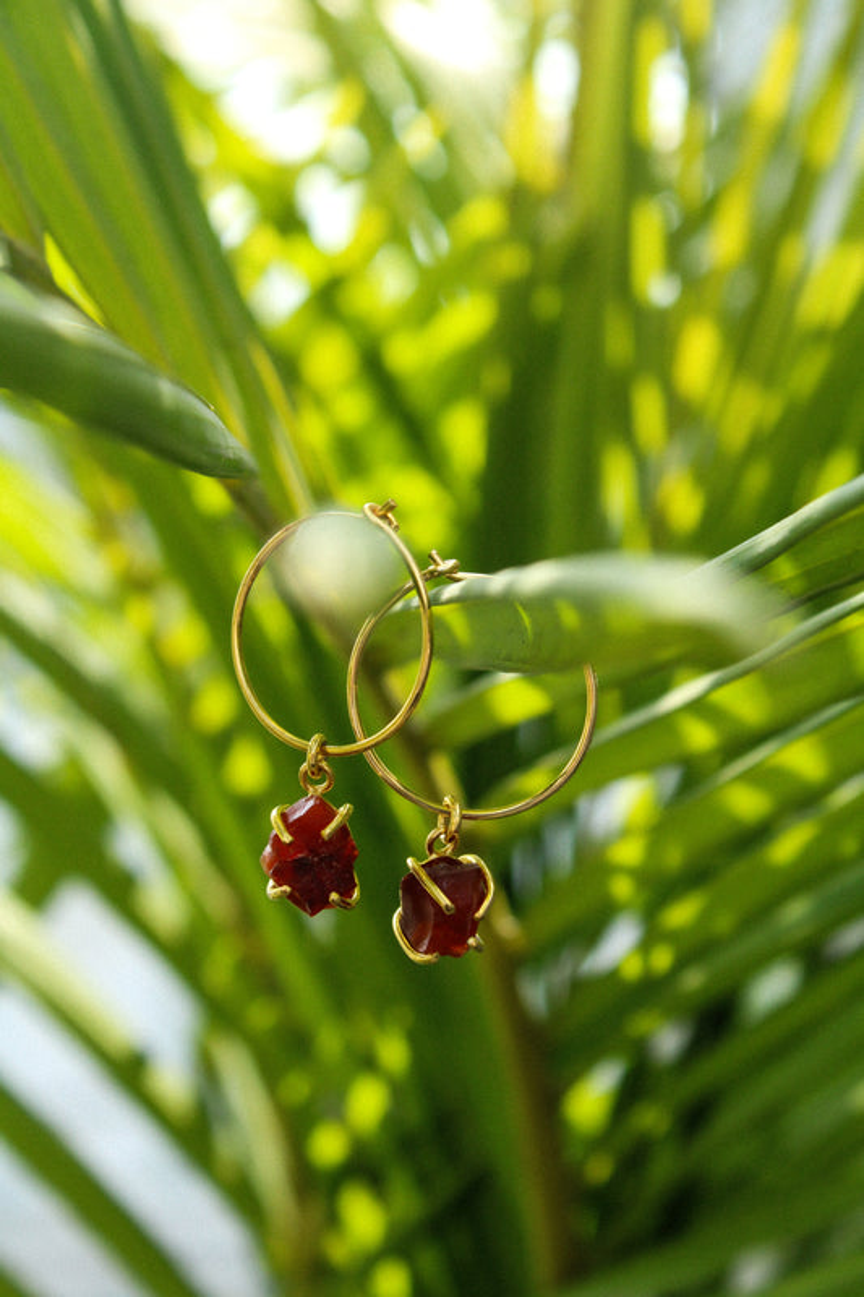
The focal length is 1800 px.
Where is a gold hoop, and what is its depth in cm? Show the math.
Location: (370, 623)
Endpoints: (315, 762), (376, 506)
Size in pixels = sqrt((376 - 315)^2 + (762 - 506)^2) = 263 px
Real size ≈ 2.4 cm
Depth = focal length * real size / size in pixels = 1800 * 2.4 / 263 = 16.4 cm
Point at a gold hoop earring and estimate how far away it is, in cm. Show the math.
Location: (312, 821)
Endpoints: (305, 911), (363, 506)
Size in pixels = sqrt((363 - 305)^2 + (911 - 506)^2) = 409 px
Real size ≈ 3.7 cm
Depth = focal length * real size / size in pixels = 1800 * 3.7 / 409 = 16.3 cm
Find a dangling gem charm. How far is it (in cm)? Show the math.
Location: (312, 847)
Endpoints: (313, 913), (315, 736)
Size in pixels = sqrt((315 - 313)^2 + (913 - 736)^2) = 177 px
Real size ≈ 1.6 cm
Depth = focal length * real size / size in pixels = 1800 * 1.6 / 177 = 16.3 cm
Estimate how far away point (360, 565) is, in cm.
15.6
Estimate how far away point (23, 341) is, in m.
0.10
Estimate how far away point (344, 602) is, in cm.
16.1
